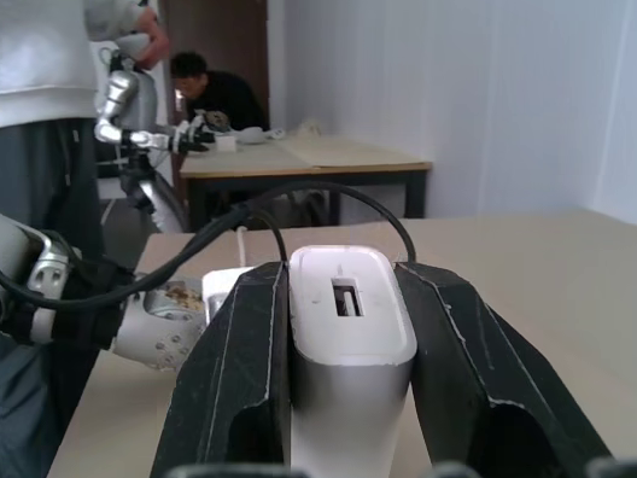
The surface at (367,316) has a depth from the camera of 8.5 centimeters.
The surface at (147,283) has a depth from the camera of 27.8 centimeters.
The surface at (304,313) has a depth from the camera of 8.5 centimeters.
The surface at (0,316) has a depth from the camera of 27.9 centimeters.
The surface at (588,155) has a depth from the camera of 86.4 centimeters.
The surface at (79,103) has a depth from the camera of 78.0 centimeters.
